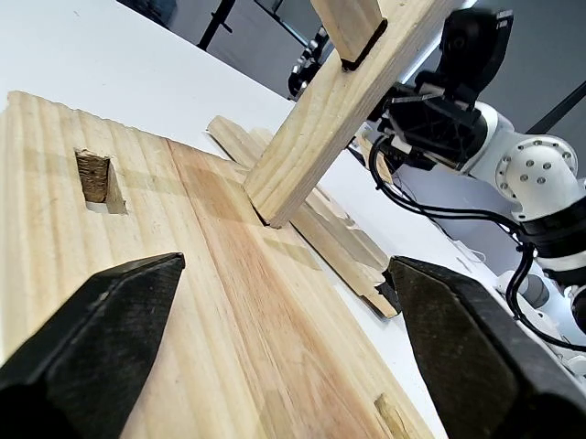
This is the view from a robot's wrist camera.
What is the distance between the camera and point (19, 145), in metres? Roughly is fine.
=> 0.11 m
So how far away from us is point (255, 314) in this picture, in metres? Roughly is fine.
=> 0.12 m
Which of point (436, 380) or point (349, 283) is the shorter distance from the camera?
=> Point (436, 380)
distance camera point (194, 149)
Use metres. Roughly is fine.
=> 0.19 m
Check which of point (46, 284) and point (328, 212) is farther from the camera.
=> Point (328, 212)
